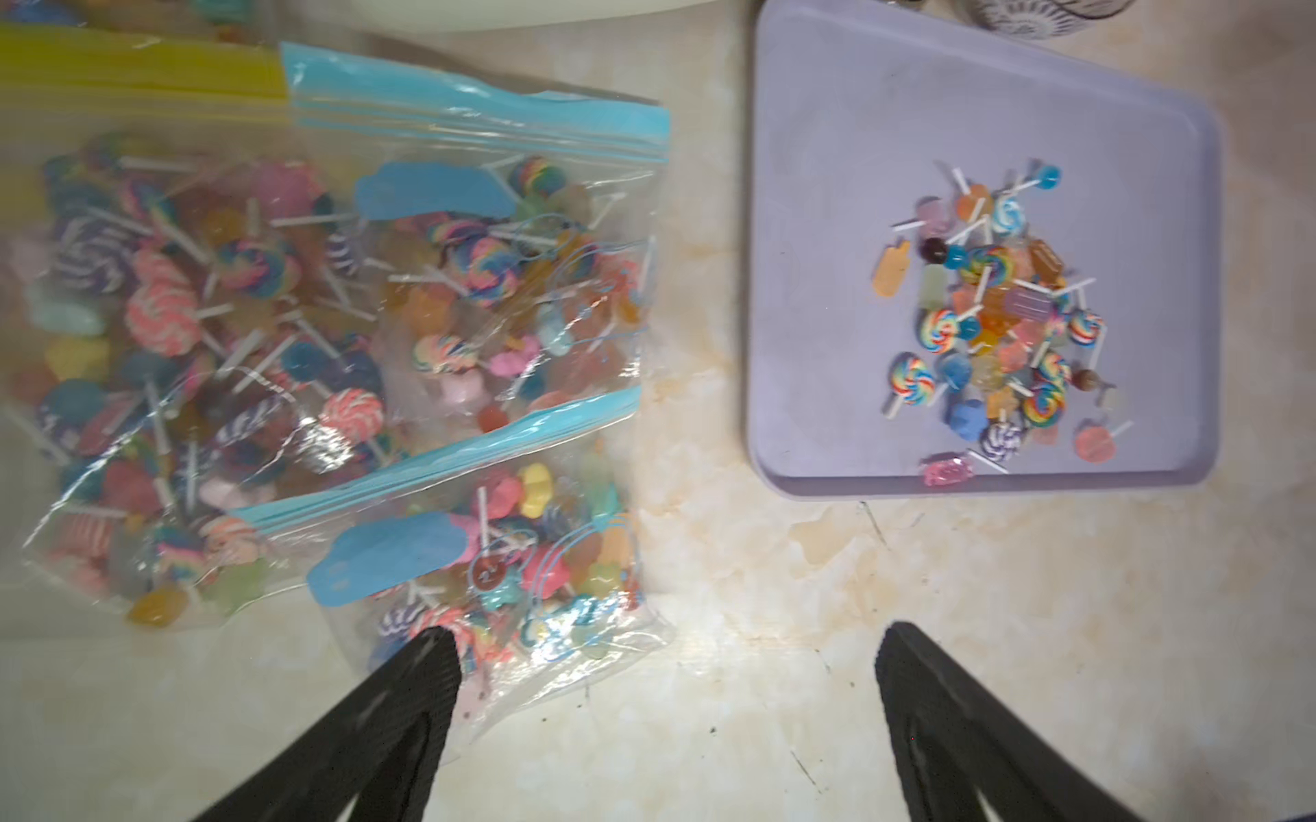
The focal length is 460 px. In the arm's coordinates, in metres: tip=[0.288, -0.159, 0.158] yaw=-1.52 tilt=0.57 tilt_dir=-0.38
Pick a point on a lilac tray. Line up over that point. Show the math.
Lilac tray: at (893, 95)
Where the gripper would land: (591, 523)
Gap right in the image ≈ 0.182 m
Gap up in the image ≈ 0.228 m
Image right, in the arm's axes = (cos(yaw), sin(yaw)) = (cos(-1.52), sin(-1.52)) = (0.051, -0.999)
Image up, in the arm's axes = (-sin(yaw), cos(yaw)) = (0.999, 0.051)
Move = gap right × image right + gap up × image up = 0.182 × (0.051, -0.999) + 0.228 × (0.999, 0.051) = (0.237, -0.170) m
New position = tip + move = (0.288, -0.159) + (0.237, -0.170) = (0.525, -0.329) m
Length of the move = √(0.237² + (-0.170)²) = 0.292 m
Lined up already (within 0.02 m)? 0.292 ≥ 0.02, so no
